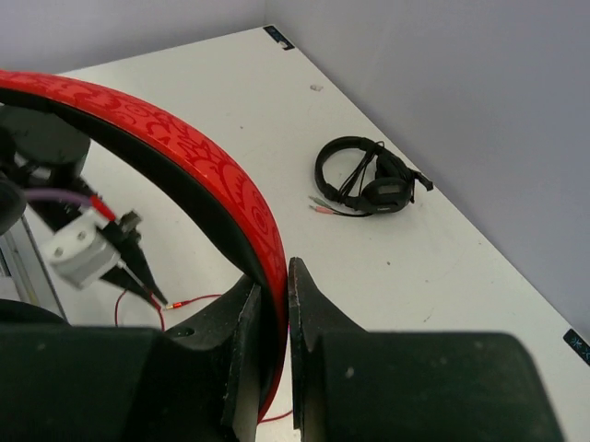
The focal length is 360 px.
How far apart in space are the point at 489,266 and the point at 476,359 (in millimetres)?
740

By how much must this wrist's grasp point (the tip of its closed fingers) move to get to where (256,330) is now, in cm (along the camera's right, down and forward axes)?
(-0.5, 1.3, -4.8)

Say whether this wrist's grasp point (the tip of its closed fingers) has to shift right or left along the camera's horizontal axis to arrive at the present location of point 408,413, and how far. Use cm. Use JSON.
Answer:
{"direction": "right", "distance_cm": 1.6}

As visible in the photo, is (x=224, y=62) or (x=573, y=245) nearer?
(x=573, y=245)

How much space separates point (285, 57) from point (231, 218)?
0.92 metres

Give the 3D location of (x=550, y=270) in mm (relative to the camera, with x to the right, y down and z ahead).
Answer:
(457, 78, 638)

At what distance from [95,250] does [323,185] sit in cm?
46.4

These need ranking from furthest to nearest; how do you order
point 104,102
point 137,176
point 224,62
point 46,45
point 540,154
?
point 224,62 → point 46,45 → point 137,176 → point 540,154 → point 104,102

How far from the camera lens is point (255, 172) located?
706 mm

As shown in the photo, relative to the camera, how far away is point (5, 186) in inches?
5.04

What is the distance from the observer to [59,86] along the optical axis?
3.84 inches

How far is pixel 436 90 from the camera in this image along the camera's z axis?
2.229ft

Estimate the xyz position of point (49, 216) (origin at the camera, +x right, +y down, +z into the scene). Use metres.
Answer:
(-0.239, -0.009, 0.347)

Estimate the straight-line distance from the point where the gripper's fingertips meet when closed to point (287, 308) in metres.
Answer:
0.04

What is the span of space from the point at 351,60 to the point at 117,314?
2.318 feet

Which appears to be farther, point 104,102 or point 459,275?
point 459,275

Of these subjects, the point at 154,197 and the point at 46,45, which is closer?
the point at 154,197

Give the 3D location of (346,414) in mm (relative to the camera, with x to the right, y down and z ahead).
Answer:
(5, 17, 32)

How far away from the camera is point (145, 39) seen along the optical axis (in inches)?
33.11

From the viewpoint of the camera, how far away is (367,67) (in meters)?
0.80

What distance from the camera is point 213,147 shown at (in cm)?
10.7

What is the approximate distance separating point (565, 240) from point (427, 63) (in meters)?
0.40

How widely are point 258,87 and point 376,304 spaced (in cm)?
55.6

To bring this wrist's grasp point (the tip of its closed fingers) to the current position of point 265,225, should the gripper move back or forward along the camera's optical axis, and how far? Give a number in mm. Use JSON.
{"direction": "back", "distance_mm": 39}

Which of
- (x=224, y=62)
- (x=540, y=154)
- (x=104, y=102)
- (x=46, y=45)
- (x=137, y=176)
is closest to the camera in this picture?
(x=104, y=102)

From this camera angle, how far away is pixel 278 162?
2.388 feet

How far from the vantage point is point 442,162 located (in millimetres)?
737
